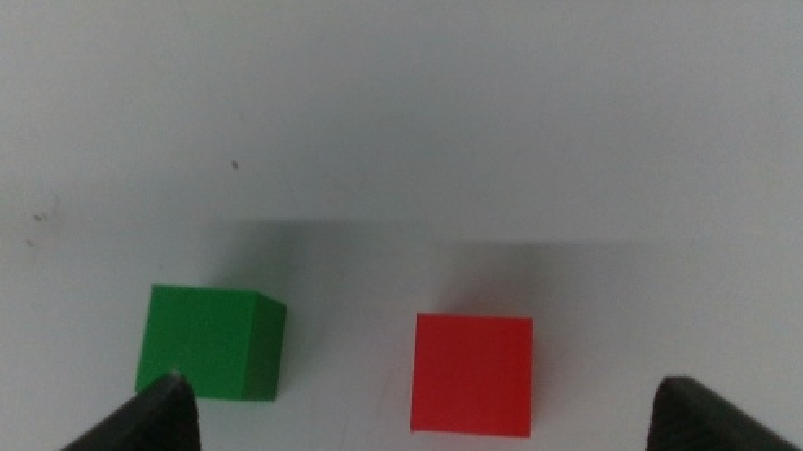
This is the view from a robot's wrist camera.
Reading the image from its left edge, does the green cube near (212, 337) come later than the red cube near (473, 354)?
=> No
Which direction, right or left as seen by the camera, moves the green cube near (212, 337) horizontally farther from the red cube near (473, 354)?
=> Left
